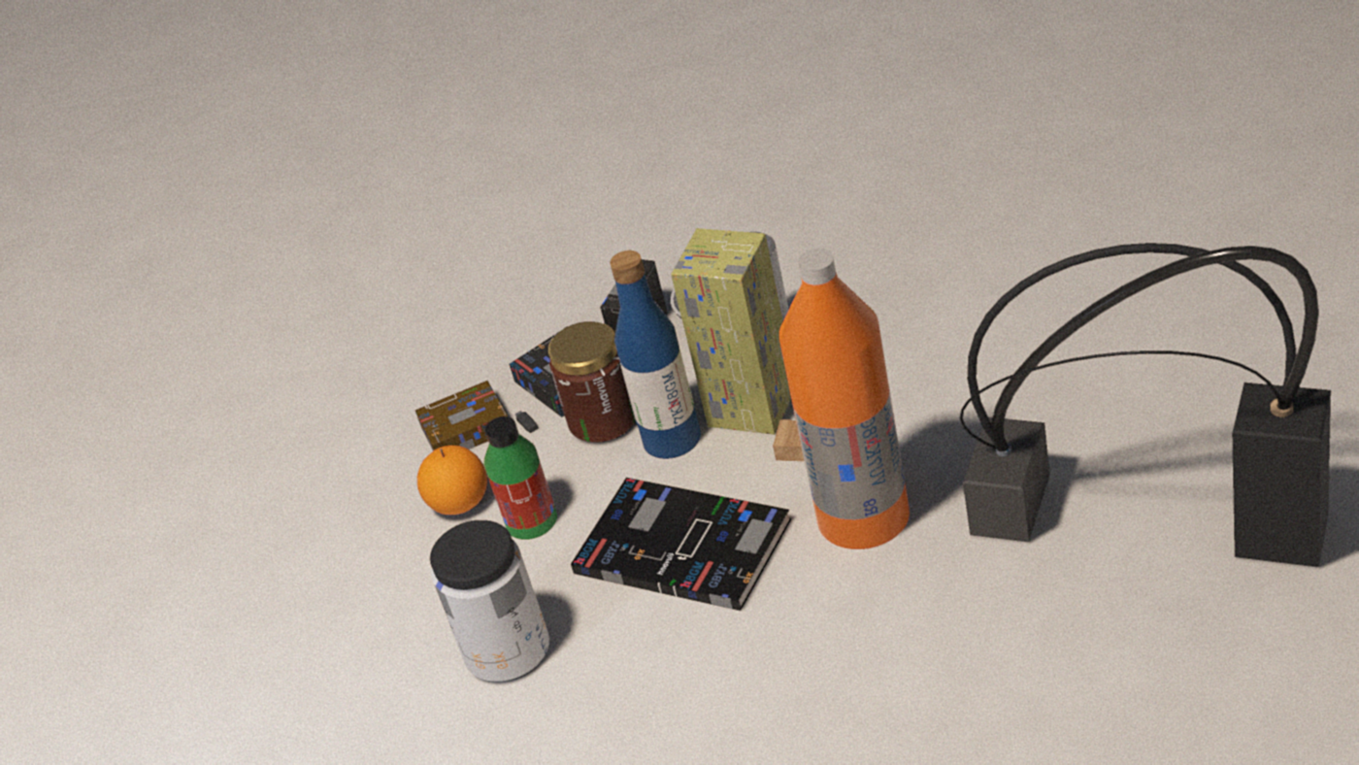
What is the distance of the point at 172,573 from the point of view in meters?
2.078

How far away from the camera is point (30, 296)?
249.9 cm

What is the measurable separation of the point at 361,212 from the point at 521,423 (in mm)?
492

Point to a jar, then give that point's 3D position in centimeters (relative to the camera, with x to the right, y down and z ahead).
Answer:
(590, 382), at (-8.8, 0.0, 204.4)

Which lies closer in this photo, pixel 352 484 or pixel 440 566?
pixel 440 566

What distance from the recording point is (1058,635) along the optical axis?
5.909 feet

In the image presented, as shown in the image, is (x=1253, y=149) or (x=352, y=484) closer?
(x=352, y=484)

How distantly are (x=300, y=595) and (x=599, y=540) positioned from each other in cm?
30.2

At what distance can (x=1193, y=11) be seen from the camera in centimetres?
249.1

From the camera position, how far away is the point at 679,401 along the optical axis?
2026 millimetres

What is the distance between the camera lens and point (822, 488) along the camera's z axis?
1.888 m

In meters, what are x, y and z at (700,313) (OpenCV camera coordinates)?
(0.020, -0.067, 1.983)

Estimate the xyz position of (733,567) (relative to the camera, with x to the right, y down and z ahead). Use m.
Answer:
(0.050, 0.172, 1.917)

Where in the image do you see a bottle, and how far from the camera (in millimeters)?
(517, 481), 1966 millimeters

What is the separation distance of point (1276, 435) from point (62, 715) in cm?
113.9

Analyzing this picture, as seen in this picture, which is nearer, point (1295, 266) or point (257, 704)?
point (1295, 266)

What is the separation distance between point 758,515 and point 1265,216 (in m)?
0.656

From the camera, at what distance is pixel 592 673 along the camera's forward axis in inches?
73.63

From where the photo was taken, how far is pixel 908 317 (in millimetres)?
2161
